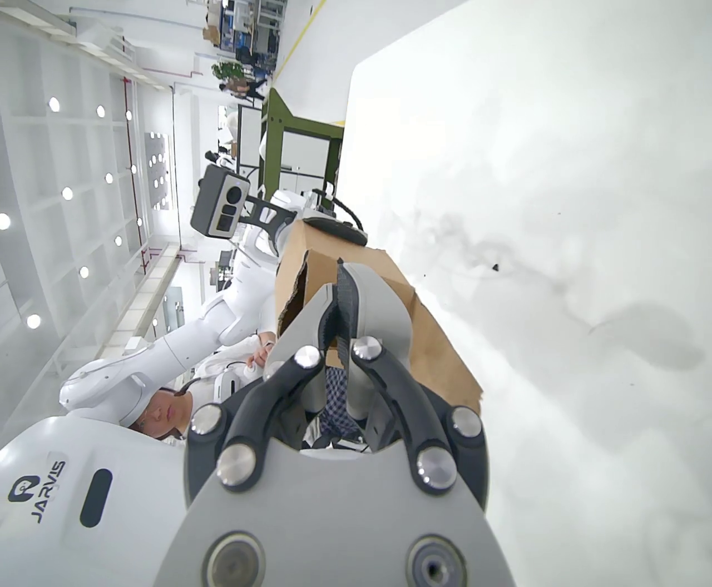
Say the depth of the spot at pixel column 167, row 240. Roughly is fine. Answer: 569 centimeters
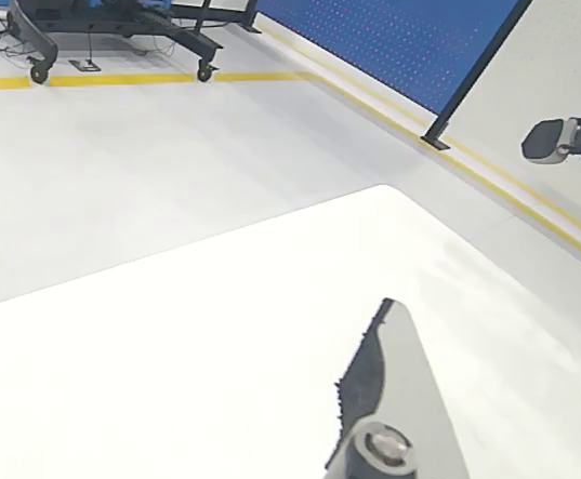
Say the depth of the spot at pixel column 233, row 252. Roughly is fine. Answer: 55 centimeters
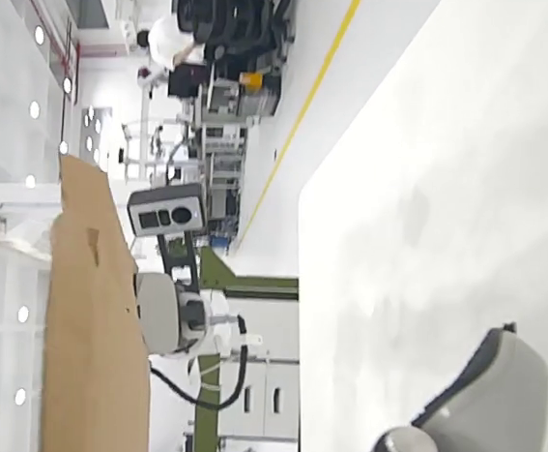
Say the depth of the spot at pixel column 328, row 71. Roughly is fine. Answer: 282 centimeters
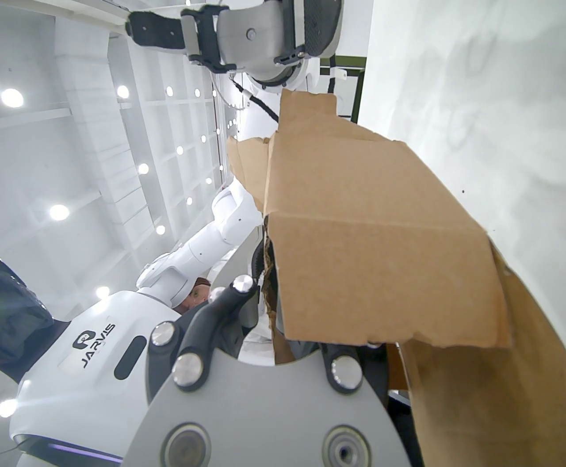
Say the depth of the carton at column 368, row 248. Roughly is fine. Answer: 6 centimeters
